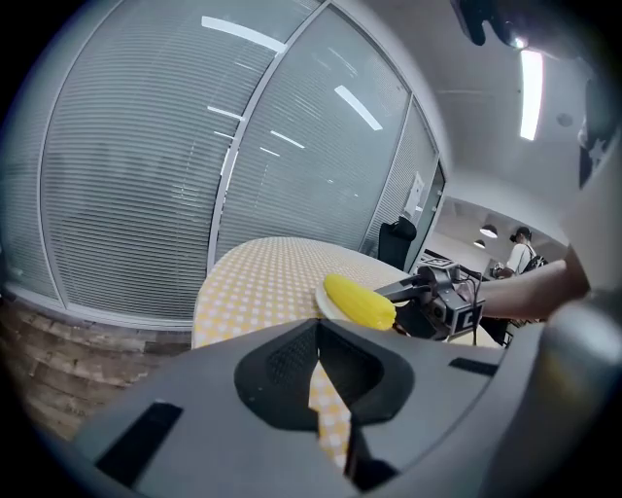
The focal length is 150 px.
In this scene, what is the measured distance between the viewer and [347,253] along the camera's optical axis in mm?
757

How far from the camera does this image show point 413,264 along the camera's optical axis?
2.373 metres

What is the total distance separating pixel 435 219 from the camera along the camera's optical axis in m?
2.119

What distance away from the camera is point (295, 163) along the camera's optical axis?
2.190 ft

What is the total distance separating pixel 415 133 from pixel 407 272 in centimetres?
223.5

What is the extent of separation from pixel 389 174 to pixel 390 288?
1.140 meters

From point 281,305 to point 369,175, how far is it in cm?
104.2

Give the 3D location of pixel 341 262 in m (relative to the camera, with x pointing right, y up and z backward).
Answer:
(0.119, -0.052, -0.573)

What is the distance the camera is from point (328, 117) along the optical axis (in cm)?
63.0

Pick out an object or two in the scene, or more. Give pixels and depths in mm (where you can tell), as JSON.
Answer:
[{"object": "person", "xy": [525, 256]}, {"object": "corn", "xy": [360, 302], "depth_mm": 173}]

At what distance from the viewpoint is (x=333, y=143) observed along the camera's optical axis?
71.3cm

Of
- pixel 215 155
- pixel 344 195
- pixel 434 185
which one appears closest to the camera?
pixel 215 155

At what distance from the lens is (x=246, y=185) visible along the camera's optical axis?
0.595 metres

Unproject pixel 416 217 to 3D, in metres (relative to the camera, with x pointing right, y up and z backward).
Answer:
(1.316, 0.397, -1.595)

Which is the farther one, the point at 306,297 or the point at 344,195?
the point at 344,195

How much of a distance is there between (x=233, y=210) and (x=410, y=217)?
175.5 cm

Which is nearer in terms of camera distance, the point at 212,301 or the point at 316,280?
the point at 212,301

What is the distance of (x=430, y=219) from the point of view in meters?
2.119
